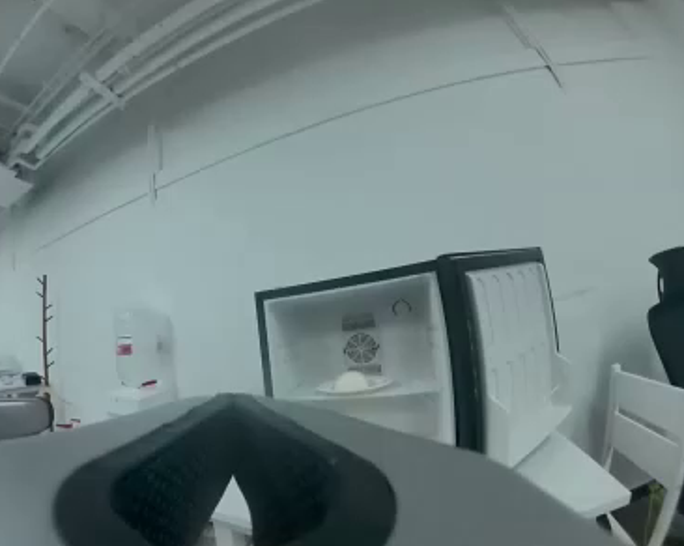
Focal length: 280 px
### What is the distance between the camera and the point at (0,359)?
approximately 157.6 cm

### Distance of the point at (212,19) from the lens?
approximately 109.6 cm

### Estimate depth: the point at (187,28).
approximately 108.9 cm

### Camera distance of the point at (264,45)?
approximately 156.4 cm

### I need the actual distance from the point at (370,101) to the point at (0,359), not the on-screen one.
approximately 434.5 cm

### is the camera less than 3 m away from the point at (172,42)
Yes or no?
yes

